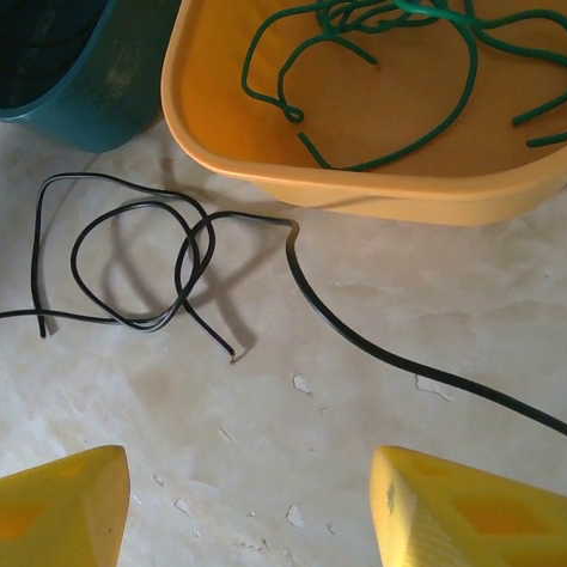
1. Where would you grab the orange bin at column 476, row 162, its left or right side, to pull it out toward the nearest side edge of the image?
right
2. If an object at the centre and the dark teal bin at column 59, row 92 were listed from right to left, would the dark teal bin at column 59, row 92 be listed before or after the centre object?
after
